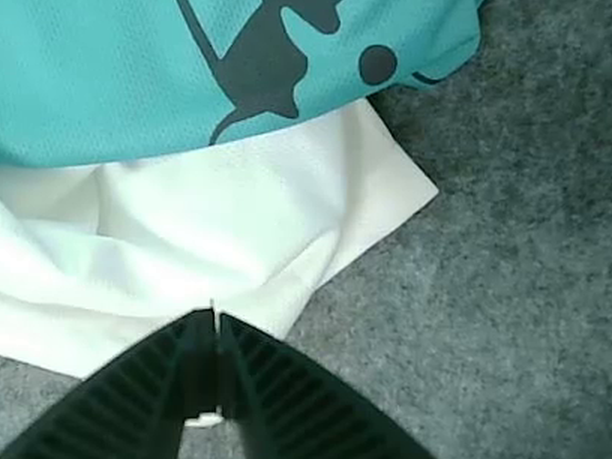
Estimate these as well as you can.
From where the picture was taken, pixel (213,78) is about 16 centimeters away.
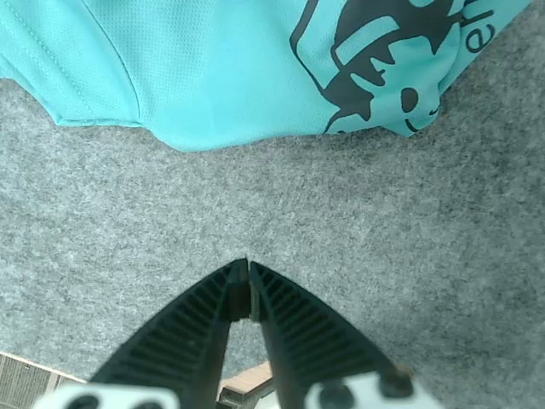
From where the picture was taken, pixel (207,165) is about 21 centimeters away.
